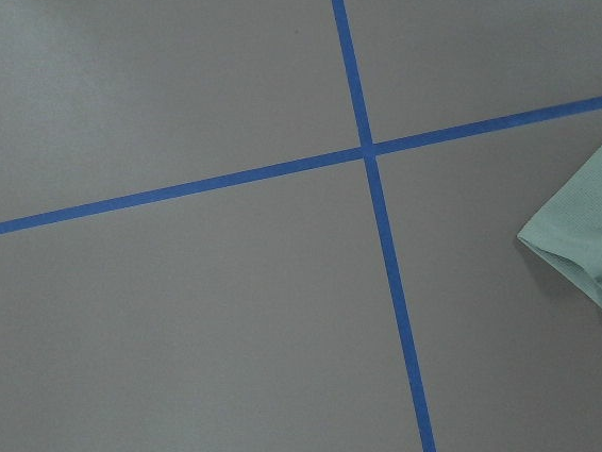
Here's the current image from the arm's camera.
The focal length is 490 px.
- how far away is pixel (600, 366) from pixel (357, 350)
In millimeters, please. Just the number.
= 190
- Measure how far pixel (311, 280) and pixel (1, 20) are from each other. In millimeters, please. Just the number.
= 367
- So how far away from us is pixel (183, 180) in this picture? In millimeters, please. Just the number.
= 427
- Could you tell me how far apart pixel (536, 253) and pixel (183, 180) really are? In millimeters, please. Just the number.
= 297
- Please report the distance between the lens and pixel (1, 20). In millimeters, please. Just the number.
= 452
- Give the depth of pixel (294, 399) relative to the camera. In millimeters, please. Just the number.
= 406
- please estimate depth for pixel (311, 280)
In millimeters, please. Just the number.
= 411
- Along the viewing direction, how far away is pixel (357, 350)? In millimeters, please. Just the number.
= 404
